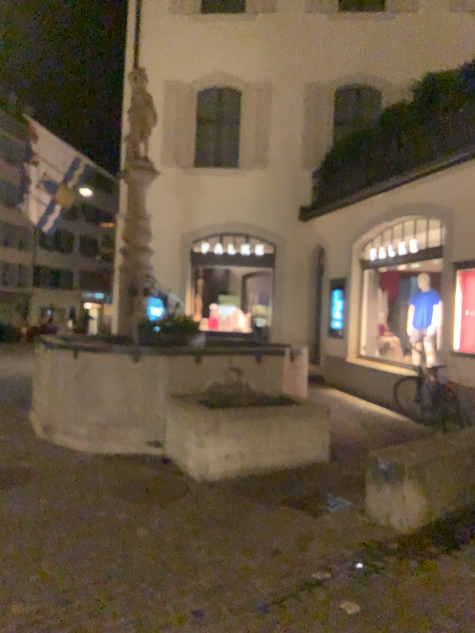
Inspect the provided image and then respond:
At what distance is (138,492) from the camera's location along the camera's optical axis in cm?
432

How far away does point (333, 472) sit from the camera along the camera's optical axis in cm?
490

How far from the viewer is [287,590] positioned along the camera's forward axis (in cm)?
296

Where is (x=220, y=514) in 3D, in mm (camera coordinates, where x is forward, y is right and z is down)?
(4000, -122, 1530)

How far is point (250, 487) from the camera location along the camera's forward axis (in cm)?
455

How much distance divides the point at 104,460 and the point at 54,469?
0.45 metres

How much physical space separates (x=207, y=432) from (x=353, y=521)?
150 cm

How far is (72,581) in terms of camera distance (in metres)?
3.03

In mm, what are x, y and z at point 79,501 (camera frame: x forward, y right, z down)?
(4102, -1205, 1474)

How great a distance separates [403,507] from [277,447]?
147cm

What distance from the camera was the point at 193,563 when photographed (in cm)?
324

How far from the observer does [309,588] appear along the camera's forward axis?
2.98 meters

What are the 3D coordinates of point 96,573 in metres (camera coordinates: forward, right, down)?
(3.11, -0.81, 1.54)

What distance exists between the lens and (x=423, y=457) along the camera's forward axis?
3.94 meters

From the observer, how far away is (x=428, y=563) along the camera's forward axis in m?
3.30
